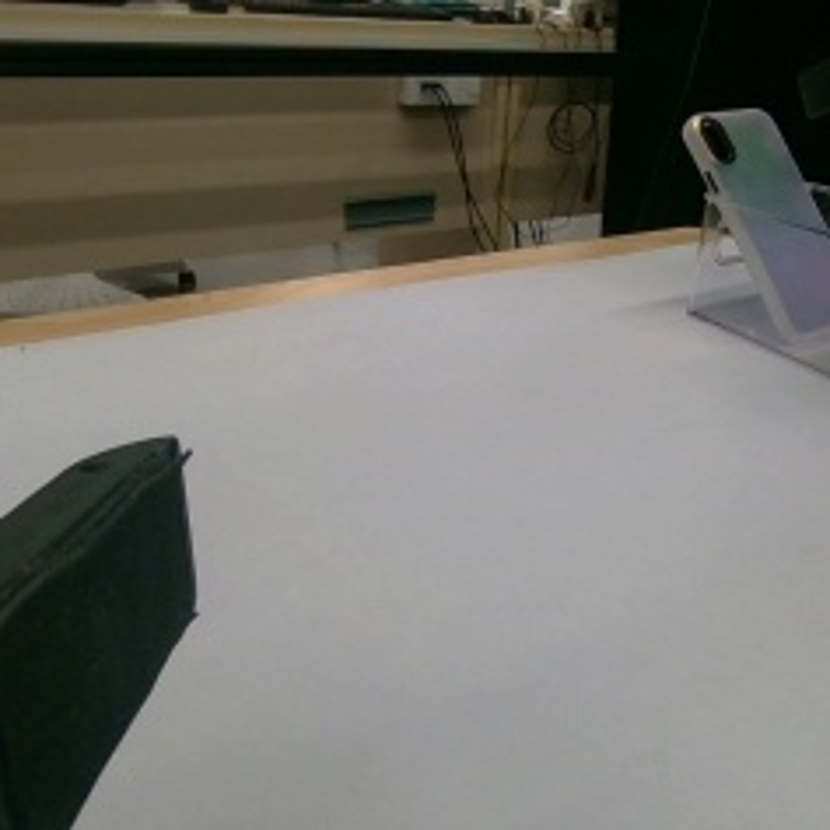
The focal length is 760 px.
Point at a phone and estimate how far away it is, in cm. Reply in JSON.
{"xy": [733, 141], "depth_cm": 44.6}
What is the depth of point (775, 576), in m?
0.255
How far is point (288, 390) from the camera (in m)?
0.357
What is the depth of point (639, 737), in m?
0.195
